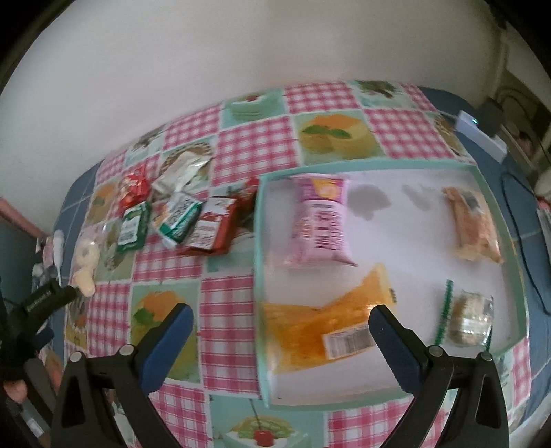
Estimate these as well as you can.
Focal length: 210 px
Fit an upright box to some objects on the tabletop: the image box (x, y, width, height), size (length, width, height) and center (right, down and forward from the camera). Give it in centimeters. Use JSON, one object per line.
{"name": "red brown snack package", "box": [177, 197, 61, 59], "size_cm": [7.5, 4.8, 2.4], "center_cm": [-6.5, 0.8, 22.6]}

